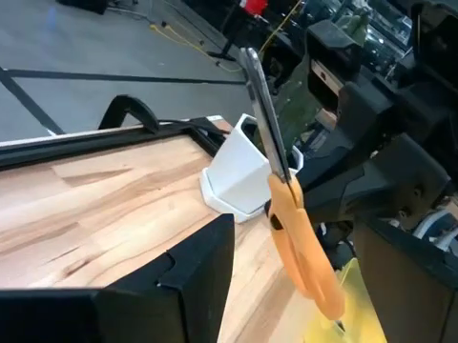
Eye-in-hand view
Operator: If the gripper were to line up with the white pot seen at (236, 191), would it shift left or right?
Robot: Left.
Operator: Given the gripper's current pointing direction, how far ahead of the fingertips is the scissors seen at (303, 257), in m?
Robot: Around 0.008 metres.
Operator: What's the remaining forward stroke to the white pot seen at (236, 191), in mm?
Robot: Around 366 millimetres.
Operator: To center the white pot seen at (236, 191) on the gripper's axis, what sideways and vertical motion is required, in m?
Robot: 0.068 metres to the left, 0.143 metres down.
